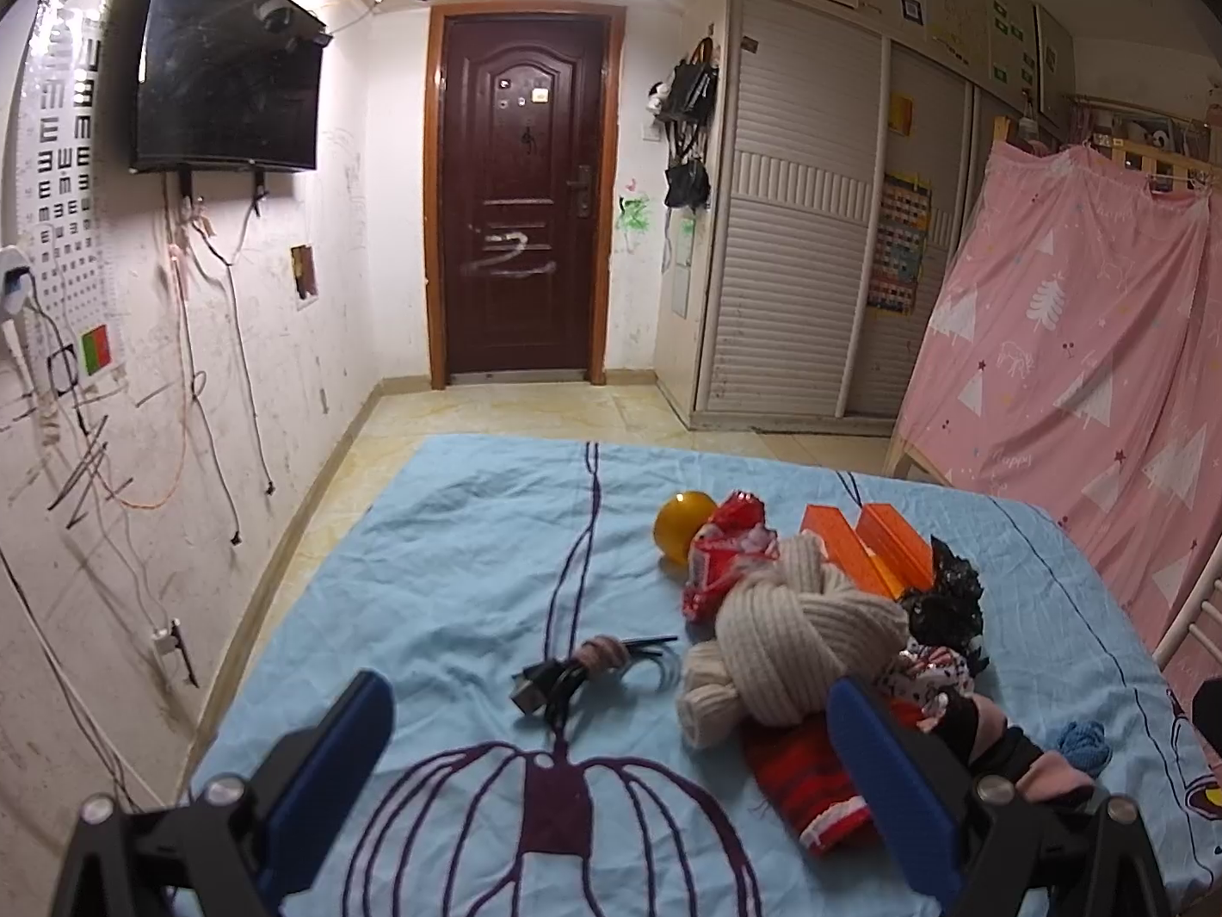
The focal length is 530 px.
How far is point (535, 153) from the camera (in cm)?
198.6
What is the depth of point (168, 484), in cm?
77.7
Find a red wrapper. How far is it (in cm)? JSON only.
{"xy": [727, 554], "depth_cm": 22.3}
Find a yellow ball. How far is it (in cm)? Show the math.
Location: (680, 523)
Edge pixels: (662, 559), (695, 491)
Span in pixels = sqrt((695 - 662)**2 + (559 - 491)**2) = 76 px
Actual span ~ 4.1 cm
Depth = focal length * actual span / span in pixels = 530 * 4.1 / 76 = 28.6 cm
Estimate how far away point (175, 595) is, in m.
0.789
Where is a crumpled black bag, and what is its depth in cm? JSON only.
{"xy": [951, 601], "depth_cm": 22.2}
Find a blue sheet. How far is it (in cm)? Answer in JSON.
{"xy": [447, 545], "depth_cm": 29.6}
